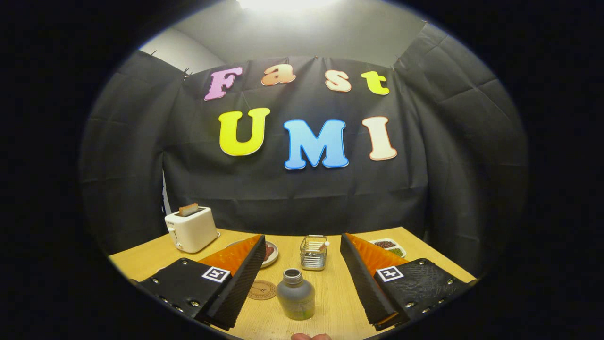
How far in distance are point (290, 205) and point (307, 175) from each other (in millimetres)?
193

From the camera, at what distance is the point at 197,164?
772 millimetres

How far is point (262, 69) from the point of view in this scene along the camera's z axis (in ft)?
2.73

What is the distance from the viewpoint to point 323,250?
16.08 inches

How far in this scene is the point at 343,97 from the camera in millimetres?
819

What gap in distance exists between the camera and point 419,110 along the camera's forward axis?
2.277 feet

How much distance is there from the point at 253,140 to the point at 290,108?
29.8cm

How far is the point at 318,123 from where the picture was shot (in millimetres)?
800

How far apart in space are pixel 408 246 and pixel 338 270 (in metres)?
0.30

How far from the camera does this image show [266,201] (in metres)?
0.77

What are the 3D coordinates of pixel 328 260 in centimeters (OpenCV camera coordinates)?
(7.1, 31.1, 42.7)

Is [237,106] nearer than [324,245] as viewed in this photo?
No

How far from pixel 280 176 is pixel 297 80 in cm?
71.3

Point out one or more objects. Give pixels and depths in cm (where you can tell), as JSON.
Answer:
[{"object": "small divided dish", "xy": [390, 245], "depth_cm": 44.9}, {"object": "small grey bottle", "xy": [295, 294]}, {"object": "light wooden table", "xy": [331, 292]}, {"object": "round brown coaster", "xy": [262, 289], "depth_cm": 25.2}, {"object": "white toaster", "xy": [191, 230], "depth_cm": 41.4}, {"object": "plate", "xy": [272, 259], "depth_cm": 40.4}]

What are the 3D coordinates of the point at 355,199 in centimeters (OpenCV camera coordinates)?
(25.7, 13.7, 77.0)

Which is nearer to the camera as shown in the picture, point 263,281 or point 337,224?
point 263,281

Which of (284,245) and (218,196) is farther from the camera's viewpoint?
(218,196)

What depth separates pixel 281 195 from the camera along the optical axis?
0.77m
